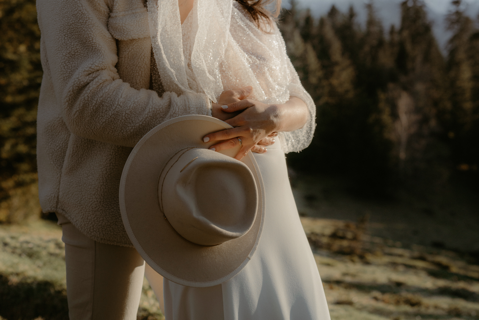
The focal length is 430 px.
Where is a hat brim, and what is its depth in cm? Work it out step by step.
Pixel: (154, 222)
Edge pixels: (155, 126), (205, 286)
Size in pixels = √((205 - 155)² + (286 - 126)²) = 168 px
True size ≈ 34.5 cm
Depth = focal length × true size / size in pixels = 430 × 34.5 / 168 = 88.3 cm
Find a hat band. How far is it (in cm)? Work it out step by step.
Pixel: (162, 193)
Edge pixels: (173, 154), (184, 240)
Size in pixels = √((184 - 173)² + (240 - 154)²) = 87 px
True size ≈ 17.6 cm
Depth = focal length × true size / size in pixels = 430 × 17.6 / 87 = 87.0 cm
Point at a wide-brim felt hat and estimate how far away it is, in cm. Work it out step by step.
Pixel: (175, 184)
Edge pixels: (166, 120), (217, 283)
Size in pixels = √((217 - 166)² + (283 - 120)²) = 171 px
True size ≈ 34.9 cm
Depth = focal length × true size / size in pixels = 430 × 34.9 / 171 = 87.8 cm
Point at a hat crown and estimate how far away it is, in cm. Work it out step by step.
Pixel: (208, 197)
Edge pixels: (164, 167), (251, 226)
Size in pixels = √((251 - 164)² + (226 - 167)²) = 105 px
True size ≈ 21.2 cm
Depth = focal length × true size / size in pixels = 430 × 21.2 / 105 = 86.8 cm
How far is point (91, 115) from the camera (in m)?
0.89
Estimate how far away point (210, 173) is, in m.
0.88
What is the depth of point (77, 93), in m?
0.89
